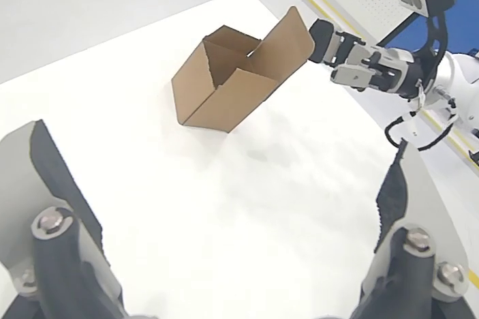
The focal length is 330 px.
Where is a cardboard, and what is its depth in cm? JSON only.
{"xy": [242, 76], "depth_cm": 38.5}
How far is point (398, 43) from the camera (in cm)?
296.9
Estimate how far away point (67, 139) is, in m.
0.32
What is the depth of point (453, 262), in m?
0.08
